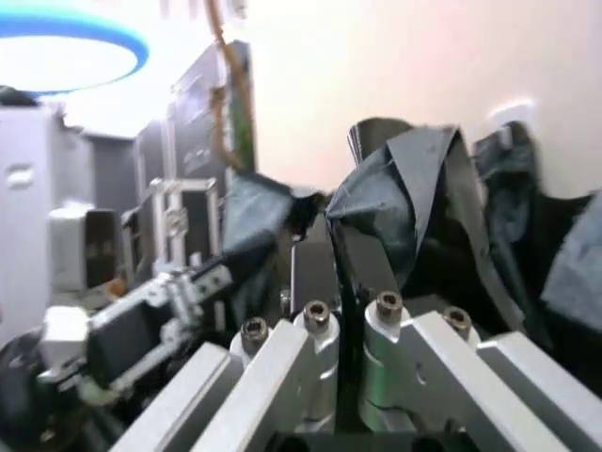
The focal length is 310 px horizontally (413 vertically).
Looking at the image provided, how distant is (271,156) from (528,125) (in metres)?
0.556

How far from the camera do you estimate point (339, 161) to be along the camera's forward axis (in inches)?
25.13

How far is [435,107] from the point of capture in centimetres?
48.7

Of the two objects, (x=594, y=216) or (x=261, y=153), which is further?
(x=261, y=153)

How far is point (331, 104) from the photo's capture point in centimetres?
64.7

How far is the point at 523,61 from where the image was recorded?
15.66 inches

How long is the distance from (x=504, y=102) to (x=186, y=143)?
1653 millimetres

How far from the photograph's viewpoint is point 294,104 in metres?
0.729

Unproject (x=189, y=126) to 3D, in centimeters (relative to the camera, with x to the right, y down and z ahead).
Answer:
(-61.8, -43.4, 174.1)

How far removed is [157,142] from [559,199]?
2.233 m

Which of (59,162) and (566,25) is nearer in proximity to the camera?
(566,25)

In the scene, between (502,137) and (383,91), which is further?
(383,91)

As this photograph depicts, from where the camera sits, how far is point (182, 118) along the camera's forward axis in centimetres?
180.5

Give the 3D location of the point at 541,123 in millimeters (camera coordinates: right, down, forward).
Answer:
(311, -100, 386)

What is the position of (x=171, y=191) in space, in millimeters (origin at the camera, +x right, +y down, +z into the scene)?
(-461, -100, 1114)

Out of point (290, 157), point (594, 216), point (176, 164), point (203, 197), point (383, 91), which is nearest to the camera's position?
point (594, 216)

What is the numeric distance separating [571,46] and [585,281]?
0.223 m

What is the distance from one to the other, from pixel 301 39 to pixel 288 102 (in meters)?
0.110

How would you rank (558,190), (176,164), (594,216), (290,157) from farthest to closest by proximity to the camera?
(176,164) → (290,157) → (558,190) → (594,216)

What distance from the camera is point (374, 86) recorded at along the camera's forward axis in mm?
567

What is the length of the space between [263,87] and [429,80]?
45.5 centimetres

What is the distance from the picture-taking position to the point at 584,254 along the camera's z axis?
287 mm

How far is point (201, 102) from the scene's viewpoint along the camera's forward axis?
5.279 feet
